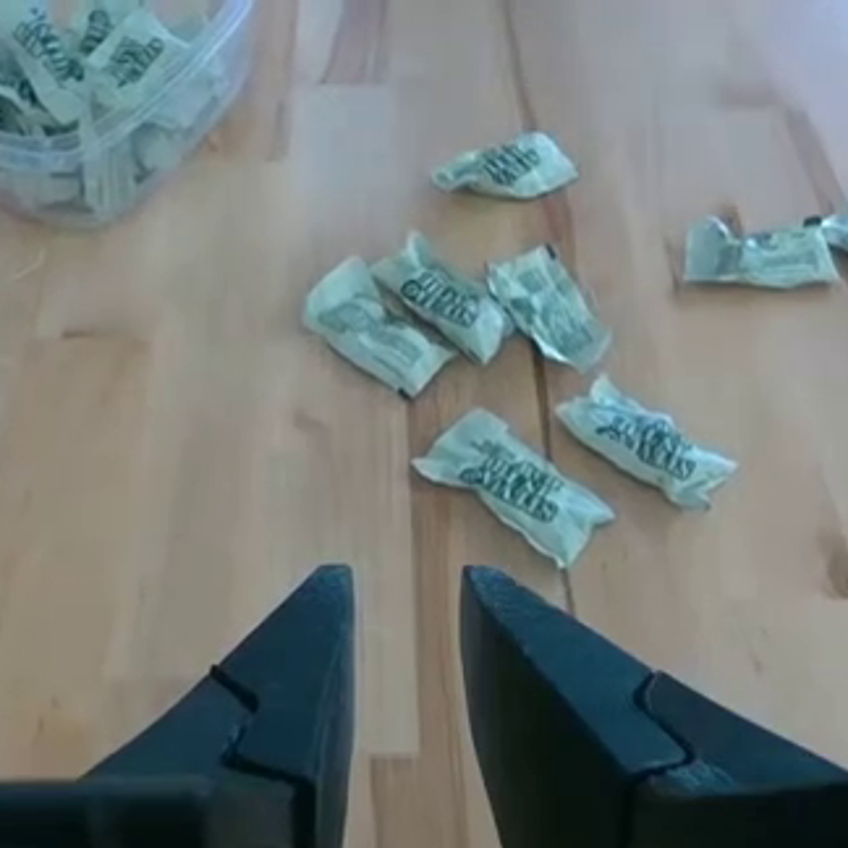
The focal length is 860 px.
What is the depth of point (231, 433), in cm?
27.8
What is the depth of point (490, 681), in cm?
9.5
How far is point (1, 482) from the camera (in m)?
0.270
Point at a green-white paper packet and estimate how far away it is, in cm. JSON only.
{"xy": [480, 459], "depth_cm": 26.7}
